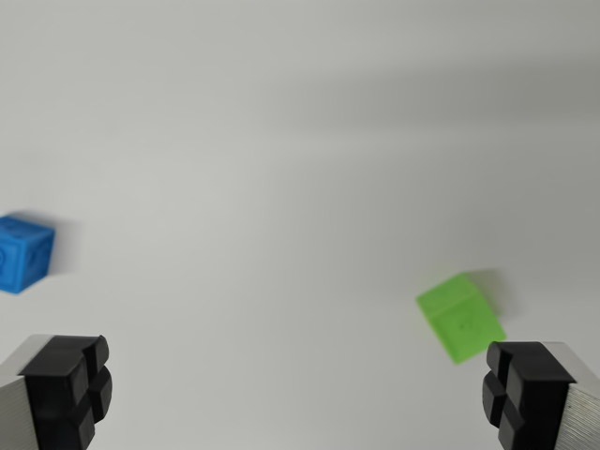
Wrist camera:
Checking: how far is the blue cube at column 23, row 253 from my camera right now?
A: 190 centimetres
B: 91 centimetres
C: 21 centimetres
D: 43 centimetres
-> D
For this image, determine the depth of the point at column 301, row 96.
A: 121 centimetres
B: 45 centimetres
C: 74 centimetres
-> B
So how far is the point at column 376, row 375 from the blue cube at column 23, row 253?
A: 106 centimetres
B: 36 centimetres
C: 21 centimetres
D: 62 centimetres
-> B
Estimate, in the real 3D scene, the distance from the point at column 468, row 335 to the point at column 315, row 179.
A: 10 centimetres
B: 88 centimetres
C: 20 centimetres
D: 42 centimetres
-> C
